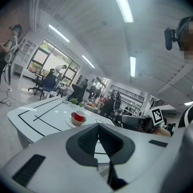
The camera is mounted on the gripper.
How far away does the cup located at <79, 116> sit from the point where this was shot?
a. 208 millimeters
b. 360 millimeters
b

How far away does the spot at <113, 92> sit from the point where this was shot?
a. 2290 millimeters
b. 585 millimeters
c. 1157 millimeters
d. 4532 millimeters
a

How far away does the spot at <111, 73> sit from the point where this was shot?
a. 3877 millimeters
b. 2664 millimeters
a

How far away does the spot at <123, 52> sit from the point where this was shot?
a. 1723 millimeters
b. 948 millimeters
a

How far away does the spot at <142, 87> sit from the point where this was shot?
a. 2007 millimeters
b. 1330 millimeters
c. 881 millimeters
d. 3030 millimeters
d

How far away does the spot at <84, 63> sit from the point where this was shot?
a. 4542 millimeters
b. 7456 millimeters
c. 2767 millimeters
a

